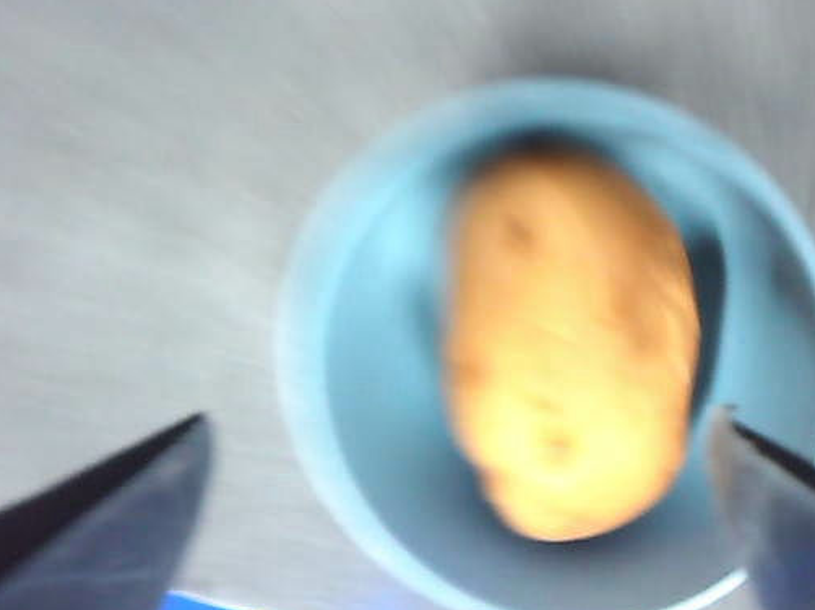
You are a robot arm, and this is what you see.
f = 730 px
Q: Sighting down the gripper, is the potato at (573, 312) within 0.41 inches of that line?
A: no
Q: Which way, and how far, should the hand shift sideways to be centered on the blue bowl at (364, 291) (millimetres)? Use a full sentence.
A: To line the gripper up with the blue bowl at (364, 291), it needs to move 28 millimetres left.
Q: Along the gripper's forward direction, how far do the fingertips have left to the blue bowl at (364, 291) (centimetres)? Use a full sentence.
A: Projected onto the approach axis, the distance from the fingertips to the blue bowl at (364, 291) comes to 6.1 centimetres.
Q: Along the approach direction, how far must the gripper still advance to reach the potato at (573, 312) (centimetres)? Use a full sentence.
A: The axial distance from the jaws to the potato at (573, 312) is 2.7 centimetres.
